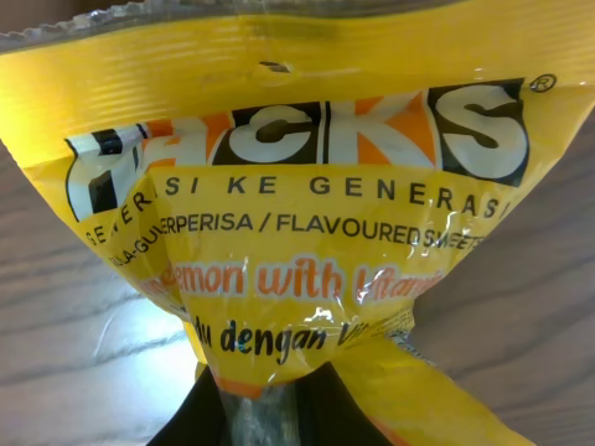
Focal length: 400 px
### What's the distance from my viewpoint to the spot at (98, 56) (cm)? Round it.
6cm

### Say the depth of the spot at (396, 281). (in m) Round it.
0.07m

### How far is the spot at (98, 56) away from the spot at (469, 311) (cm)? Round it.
13cm

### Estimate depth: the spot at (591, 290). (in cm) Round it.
14cm

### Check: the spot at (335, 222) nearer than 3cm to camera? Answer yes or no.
no

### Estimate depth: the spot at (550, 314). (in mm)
138mm

